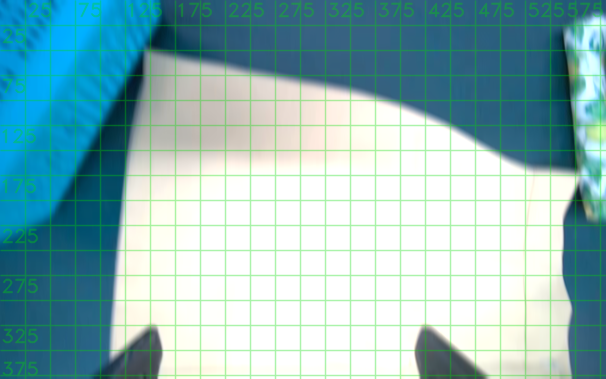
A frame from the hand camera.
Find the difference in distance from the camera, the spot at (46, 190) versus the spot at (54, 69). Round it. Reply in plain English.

Just about 5 cm.

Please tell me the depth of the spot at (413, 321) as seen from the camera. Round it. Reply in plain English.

It's about 23 cm away.

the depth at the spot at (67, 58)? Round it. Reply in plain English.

The depth is 11 cm.

